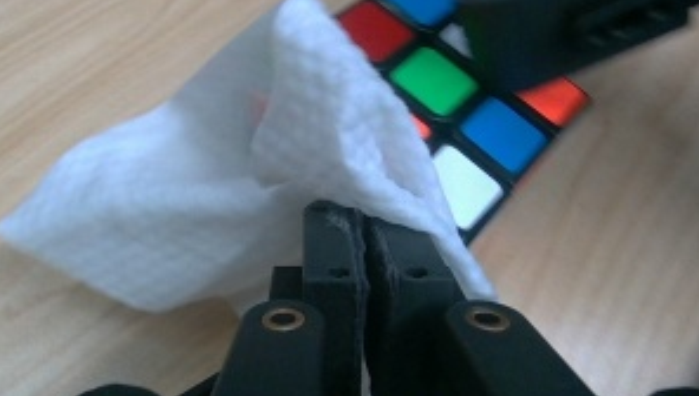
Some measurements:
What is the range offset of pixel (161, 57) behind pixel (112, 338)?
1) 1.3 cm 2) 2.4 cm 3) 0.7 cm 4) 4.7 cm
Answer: 4)
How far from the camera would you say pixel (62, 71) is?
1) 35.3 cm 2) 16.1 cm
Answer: 2)
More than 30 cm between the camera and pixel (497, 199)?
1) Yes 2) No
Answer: 2)
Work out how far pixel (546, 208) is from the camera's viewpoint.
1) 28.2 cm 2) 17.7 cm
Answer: 2)
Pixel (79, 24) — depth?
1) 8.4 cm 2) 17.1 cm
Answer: 2)
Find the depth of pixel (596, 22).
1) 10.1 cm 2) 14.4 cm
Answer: 1)
